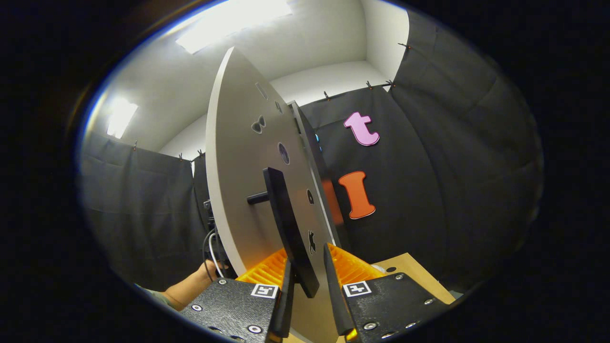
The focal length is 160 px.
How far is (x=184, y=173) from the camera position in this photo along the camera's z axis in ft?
2.439

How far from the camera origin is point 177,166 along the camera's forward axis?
74.7 cm
